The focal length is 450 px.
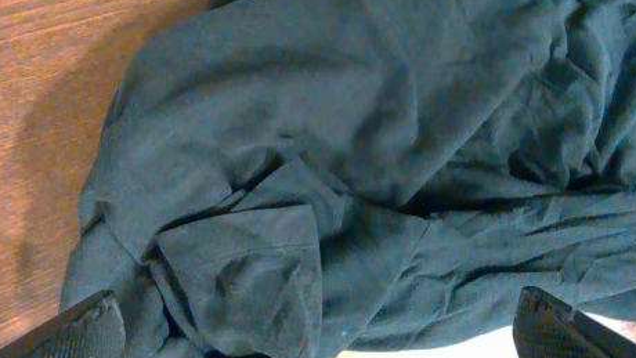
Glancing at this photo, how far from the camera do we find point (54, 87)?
24.4 cm

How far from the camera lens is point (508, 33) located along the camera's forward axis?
31.8cm

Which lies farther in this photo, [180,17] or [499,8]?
[499,8]

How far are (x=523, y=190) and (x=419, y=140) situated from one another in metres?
0.086

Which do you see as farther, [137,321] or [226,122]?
[226,122]

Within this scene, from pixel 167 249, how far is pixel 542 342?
0.197 meters

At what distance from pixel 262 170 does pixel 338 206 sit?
0.052m

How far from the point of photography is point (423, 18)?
30.0 cm

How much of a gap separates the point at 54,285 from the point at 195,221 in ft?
0.266

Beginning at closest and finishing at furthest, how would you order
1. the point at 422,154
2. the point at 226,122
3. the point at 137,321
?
the point at 137,321 < the point at 226,122 < the point at 422,154

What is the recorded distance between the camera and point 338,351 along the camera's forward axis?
10.54 inches

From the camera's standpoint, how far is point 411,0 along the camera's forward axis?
29.6 centimetres

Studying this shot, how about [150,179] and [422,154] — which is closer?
[150,179]

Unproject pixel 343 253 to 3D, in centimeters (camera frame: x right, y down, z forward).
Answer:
(1.5, 4.4, 27.2)

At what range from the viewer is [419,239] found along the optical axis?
28.4 centimetres

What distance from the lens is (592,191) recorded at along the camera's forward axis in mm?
329

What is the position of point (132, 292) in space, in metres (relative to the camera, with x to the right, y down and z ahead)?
(-0.097, 0.059, 0.239)

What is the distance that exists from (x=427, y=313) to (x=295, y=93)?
0.165 metres

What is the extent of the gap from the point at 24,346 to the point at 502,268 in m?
0.303

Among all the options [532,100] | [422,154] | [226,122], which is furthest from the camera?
[532,100]

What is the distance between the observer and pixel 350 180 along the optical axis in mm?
287

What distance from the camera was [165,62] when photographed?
0.250 metres

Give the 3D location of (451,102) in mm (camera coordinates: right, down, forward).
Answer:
(92, -52, 305)
